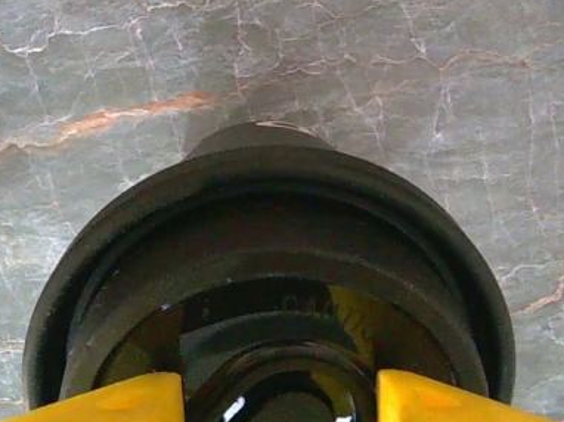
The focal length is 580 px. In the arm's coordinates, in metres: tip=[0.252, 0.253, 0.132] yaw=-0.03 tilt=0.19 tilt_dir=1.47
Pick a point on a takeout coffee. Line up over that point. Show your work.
Takeout coffee: pixel (273, 230)
Spot straight below the gripper: (281, 398)
Gap right in the image ≈ -0.002 m
Gap up in the image ≈ 0.028 m
Image right, in the arm's axes = (cos(yaw), sin(yaw)) = (cos(-0.03), sin(-0.03)) = (1.000, -0.030)
Image up, in the arm's axes = (-sin(yaw), cos(yaw)) = (0.030, 1.000)
Move = gap right × image right + gap up × image up = -0.002 × (1.000, -0.030) + 0.028 × (0.030, 1.000) = (-0.001, 0.028) m
Target = tip + move = (0.252, 0.253) + (-0.001, 0.028) = (0.251, 0.281) m
Length of the move = √((-0.001)² + 0.028²) = 0.028 m
Already lined up (within 0.02 m)? 0.028 ≥ 0.02, so no
